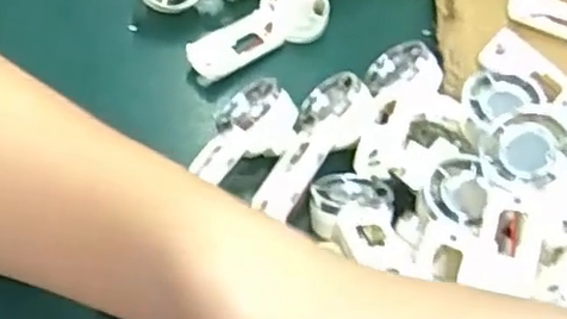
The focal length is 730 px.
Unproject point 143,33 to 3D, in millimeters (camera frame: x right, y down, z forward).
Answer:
(-84, -76, 444)

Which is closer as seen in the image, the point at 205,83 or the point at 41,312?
the point at 41,312

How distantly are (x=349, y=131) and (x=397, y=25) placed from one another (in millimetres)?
109

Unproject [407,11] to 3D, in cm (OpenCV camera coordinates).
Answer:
(7.8, -9.3, 46.1)

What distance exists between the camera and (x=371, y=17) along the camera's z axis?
459 millimetres

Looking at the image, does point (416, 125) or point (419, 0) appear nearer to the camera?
point (416, 125)

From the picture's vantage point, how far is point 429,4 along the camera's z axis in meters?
0.47

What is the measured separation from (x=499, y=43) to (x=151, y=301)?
26.6cm

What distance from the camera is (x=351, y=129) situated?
14.74 inches

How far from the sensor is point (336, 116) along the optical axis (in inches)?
14.81

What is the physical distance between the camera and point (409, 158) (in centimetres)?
36.3

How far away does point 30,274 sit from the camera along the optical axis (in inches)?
10.32

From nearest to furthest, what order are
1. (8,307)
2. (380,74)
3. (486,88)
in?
(8,307) < (486,88) < (380,74)

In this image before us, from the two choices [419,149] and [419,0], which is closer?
[419,149]

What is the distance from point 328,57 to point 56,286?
9.33 inches

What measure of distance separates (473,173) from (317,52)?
14.4 cm

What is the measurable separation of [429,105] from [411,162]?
0.04m

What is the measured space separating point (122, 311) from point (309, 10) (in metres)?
0.25

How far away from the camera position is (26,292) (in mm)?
317

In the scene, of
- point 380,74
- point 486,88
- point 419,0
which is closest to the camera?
point 486,88

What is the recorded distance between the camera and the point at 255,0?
1.472ft

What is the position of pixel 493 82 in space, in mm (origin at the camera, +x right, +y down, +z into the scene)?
(105, -38, 364)

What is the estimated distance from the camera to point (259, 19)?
0.43 metres
